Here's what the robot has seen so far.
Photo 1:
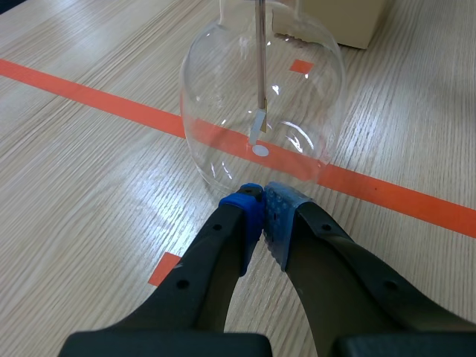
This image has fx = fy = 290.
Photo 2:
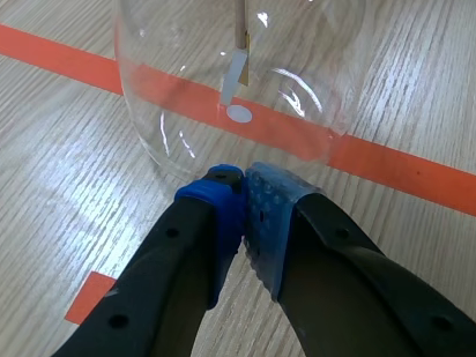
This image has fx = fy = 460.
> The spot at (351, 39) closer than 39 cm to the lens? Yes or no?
yes
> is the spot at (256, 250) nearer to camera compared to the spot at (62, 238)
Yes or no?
yes
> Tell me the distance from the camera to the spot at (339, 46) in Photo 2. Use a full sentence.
From the look of it, the spot at (339, 46) in Photo 2 is 23.9 cm from the camera.
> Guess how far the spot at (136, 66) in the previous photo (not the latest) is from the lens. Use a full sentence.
The depth of the spot at (136, 66) in the previous photo (not the latest) is 28.3 cm.
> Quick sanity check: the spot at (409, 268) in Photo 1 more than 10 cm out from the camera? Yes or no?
yes
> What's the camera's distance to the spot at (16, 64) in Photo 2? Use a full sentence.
Relative to the camera, the spot at (16, 64) in Photo 2 sits at a depth of 23.4 cm.
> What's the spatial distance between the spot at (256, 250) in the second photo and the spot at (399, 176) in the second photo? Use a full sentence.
The segment joining the spot at (256, 250) in the second photo and the spot at (399, 176) in the second photo has a length of 8.8 cm.
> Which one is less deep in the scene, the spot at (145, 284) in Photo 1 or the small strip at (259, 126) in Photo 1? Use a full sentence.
Looking at the spot at (145, 284) in Photo 1 and the small strip at (259, 126) in Photo 1, what sits nearer the lens is the spot at (145, 284) in Photo 1.
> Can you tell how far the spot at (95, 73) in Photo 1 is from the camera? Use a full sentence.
The image puts the spot at (95, 73) in Photo 1 at a depth of 28.0 cm.
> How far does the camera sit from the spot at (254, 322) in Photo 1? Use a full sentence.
From where the picture was taken, the spot at (254, 322) in Photo 1 is about 15.0 cm away.
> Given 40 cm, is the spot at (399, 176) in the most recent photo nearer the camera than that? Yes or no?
yes
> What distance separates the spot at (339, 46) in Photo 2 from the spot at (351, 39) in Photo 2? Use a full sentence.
The vector from the spot at (339, 46) in Photo 2 to the spot at (351, 39) in Photo 2 has a length of 0.9 cm.
